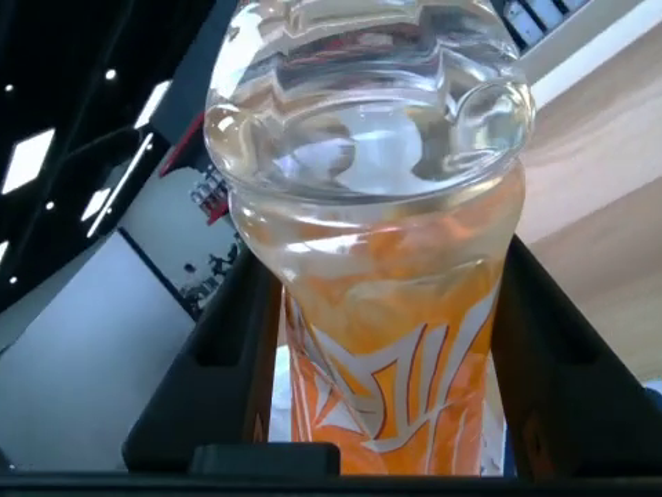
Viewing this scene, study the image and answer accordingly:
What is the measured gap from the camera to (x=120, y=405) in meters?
0.776

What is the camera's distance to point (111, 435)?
31.42 inches

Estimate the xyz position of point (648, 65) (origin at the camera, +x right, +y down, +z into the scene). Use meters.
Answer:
(0.293, -0.169, 0.404)

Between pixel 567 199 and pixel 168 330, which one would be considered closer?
pixel 567 199

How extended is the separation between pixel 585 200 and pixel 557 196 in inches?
1.15

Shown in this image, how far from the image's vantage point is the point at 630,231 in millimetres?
435

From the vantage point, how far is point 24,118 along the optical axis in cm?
303.2

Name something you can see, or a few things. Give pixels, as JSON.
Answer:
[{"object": "bottle", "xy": [384, 262]}]

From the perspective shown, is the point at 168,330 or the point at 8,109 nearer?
the point at 168,330

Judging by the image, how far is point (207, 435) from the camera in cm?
7.0

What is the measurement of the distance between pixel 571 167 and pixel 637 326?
20.1 centimetres

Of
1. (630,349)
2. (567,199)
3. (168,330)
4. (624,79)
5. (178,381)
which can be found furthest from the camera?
(168,330)

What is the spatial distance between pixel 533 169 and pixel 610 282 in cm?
15.4

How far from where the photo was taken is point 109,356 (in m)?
0.758

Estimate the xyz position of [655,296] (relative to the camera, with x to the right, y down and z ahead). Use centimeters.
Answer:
(26.4, 3.9, 35.6)

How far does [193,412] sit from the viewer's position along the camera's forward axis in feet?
0.242

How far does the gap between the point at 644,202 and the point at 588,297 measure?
0.125 m

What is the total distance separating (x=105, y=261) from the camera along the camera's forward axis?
2.205 feet
